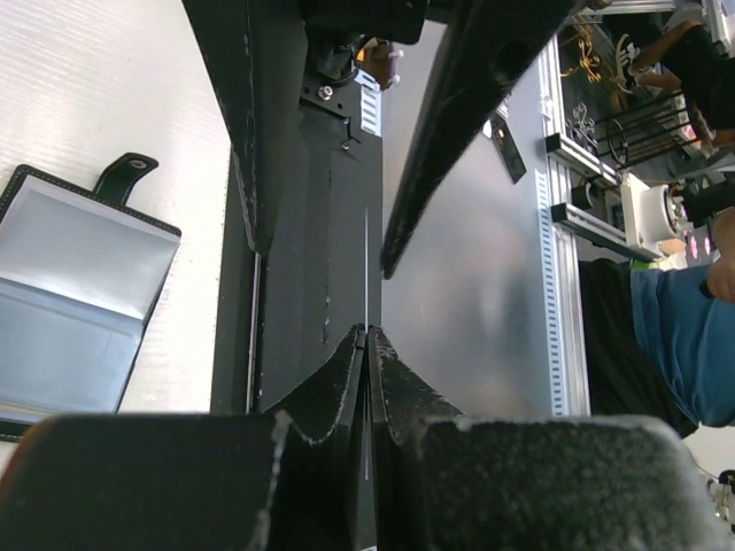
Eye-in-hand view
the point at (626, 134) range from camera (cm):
316.8
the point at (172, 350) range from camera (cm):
32.2
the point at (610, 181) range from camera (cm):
88.7
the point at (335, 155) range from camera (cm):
44.7
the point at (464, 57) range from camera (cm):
9.7
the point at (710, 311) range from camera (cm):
80.2
